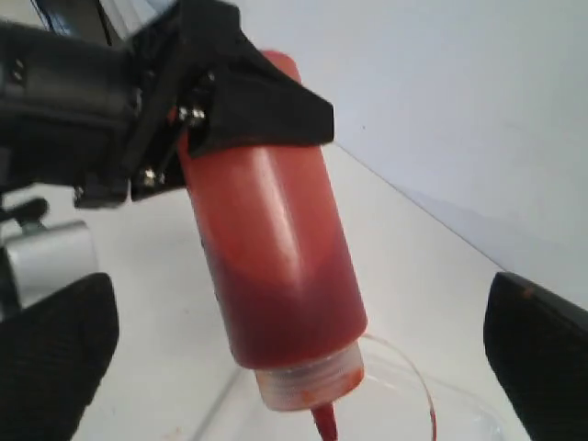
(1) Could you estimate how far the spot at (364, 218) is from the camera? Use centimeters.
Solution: 51.1 centimeters
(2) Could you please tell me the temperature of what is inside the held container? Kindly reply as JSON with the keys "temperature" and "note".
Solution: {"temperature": null, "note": "I'm sorry, but the temperature can't be told from a photo."}
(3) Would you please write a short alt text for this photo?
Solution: A black robotic gripper tilts a bottle downwards over a pale surface.
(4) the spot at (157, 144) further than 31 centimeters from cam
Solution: no
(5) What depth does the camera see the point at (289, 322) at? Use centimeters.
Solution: 15.4 centimeters
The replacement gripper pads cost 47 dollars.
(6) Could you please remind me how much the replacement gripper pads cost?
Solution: The replacement gripper pads cost 47 dollars.
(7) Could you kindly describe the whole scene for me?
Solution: A black mechanical gripper is holding a red bottle at a tilt, with its pale end pointing down. Below it is a clear or pale round-rimmed item, and the background is a plain, light surface. Dark gripper-like parts also show at the left and right edges.
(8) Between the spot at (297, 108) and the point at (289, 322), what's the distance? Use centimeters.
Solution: 7.8 centimeters
